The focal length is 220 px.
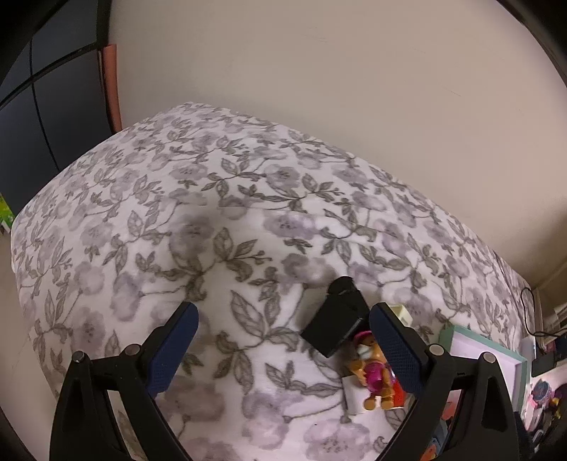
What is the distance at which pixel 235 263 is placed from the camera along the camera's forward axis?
0.828 feet

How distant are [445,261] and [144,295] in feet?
1.49

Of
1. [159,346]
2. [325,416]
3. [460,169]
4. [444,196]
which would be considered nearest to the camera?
[159,346]

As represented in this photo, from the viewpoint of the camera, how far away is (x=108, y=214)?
0.27 metres

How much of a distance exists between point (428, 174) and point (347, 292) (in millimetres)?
370

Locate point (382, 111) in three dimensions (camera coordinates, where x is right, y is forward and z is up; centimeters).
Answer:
(21.5, 36.8, 28.4)

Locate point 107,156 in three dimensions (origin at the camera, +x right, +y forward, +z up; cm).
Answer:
(-41.6, 35.9, 20.7)

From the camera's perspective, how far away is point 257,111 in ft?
1.71

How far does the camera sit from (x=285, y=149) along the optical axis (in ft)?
1.39

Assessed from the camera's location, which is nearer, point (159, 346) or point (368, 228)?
point (159, 346)

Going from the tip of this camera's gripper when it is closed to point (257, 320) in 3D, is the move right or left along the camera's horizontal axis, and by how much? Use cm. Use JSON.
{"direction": "left", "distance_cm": 2.6}

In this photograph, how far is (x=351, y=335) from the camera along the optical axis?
0.19 meters

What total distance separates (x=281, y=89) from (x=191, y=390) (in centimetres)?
61.0

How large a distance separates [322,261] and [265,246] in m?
0.07

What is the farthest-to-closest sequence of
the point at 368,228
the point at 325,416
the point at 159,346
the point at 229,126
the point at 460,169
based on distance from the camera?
the point at 229,126
the point at 460,169
the point at 368,228
the point at 325,416
the point at 159,346

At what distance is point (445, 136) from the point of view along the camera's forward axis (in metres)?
0.32

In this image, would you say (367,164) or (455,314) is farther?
(367,164)

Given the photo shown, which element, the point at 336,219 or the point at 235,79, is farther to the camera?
the point at 235,79

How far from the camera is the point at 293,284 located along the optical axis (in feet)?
0.81

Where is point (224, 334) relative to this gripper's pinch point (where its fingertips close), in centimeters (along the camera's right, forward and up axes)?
(-5.9, 7.1, -5.7)

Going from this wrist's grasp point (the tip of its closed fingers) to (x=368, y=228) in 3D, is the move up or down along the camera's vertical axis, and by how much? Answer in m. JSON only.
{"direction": "up", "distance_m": 0.058}

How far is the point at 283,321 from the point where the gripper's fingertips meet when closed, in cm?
10.1

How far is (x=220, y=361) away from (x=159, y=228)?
0.19 metres

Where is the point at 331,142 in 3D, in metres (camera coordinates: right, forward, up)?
(0.118, 0.476, 0.243)

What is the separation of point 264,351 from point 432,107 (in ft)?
1.70

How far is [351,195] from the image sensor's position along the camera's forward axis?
359 millimetres

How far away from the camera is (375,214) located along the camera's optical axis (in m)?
0.34
